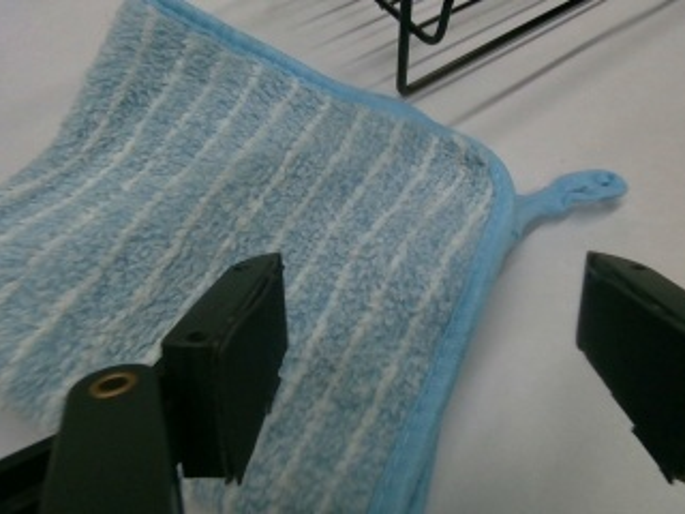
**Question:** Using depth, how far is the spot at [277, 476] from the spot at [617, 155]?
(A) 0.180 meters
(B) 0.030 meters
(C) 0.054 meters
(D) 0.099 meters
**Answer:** A

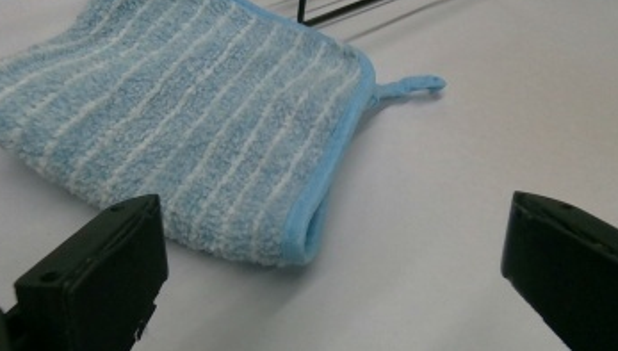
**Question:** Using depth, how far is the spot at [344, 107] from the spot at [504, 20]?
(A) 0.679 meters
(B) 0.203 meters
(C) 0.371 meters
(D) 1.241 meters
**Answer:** B

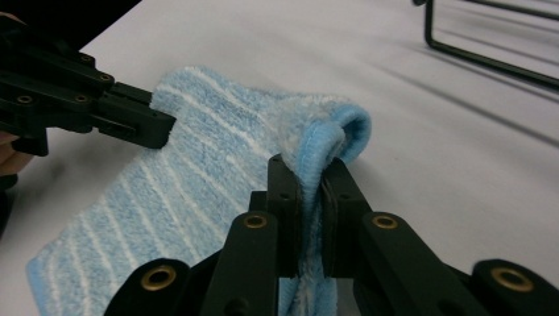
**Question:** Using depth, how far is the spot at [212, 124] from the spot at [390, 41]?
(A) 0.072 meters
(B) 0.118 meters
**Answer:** B

